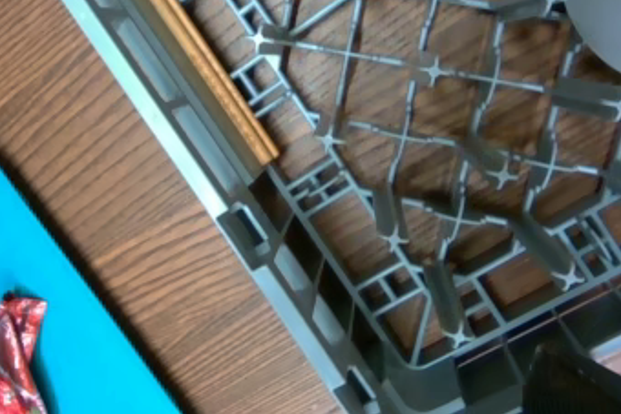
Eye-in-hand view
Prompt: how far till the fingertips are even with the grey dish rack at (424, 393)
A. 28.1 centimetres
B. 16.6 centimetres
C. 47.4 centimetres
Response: B

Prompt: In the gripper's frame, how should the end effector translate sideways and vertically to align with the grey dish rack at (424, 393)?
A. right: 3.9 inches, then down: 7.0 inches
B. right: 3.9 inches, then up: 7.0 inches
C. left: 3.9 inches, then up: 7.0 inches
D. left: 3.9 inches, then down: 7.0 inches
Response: A

